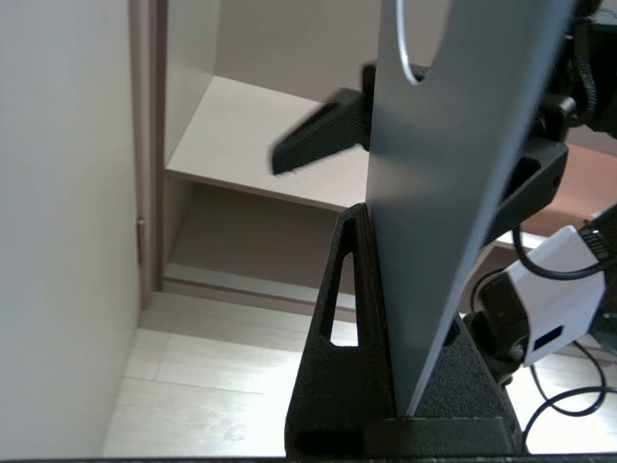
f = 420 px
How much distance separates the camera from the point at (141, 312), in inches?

roughly 41.4 inches

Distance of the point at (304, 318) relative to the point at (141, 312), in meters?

roughly 0.416 meters

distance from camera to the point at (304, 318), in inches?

roughly 45.5 inches

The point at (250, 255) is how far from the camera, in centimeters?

roughly 119.1 centimeters

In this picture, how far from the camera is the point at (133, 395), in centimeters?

roughly 91.8 centimeters

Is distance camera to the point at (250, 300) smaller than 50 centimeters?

no

